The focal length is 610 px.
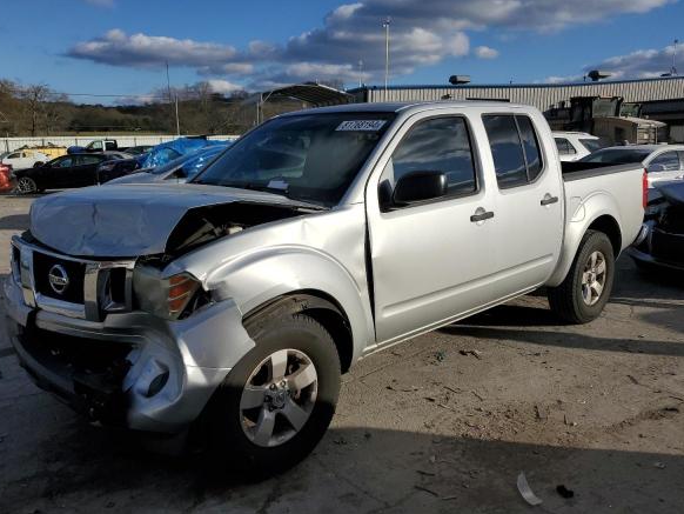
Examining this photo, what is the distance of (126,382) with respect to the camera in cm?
276

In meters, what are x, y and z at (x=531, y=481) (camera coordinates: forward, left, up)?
(3.14, -0.97, -1.15)

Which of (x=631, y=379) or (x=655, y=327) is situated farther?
(x=655, y=327)

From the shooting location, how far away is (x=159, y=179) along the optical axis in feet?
20.7

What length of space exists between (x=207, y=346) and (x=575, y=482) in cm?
198

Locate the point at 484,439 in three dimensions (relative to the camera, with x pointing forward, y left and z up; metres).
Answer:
(3.57, -0.83, -1.06)

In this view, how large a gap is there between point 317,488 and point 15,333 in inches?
73.4

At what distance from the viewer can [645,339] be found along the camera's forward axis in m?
5.27

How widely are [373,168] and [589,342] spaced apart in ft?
9.01

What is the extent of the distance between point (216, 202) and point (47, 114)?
7592 cm

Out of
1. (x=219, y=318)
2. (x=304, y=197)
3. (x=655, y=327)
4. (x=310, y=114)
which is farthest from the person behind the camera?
(x=655, y=327)

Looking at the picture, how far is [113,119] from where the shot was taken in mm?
69988

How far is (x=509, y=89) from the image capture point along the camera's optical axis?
4389cm

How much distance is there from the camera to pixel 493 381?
14.4 feet

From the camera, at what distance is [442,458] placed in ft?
11.0

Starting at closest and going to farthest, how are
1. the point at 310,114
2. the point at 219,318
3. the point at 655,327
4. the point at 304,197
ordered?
the point at 219,318 → the point at 304,197 → the point at 310,114 → the point at 655,327

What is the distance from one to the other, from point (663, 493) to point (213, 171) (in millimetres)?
3396

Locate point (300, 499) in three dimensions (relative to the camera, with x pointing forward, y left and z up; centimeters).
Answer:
(298, 20, -118)

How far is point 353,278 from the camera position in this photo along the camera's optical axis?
344 cm

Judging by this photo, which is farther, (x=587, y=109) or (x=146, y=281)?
(x=587, y=109)

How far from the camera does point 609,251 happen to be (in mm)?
5675

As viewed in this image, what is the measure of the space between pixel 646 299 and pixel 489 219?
329 centimetres
